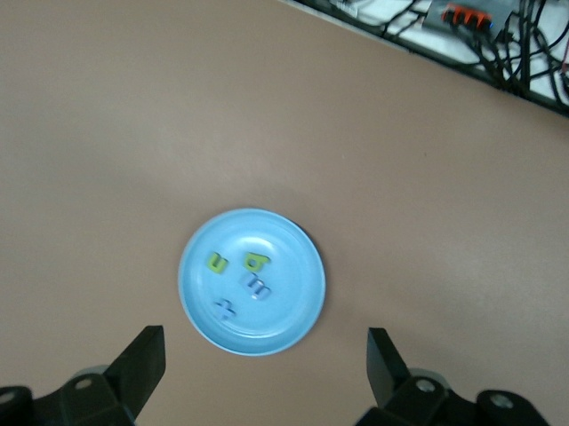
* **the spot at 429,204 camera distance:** 47 centimetres
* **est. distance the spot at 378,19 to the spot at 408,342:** 45 centimetres
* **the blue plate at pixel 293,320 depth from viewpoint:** 47 centimetres
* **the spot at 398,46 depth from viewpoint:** 47 centimetres
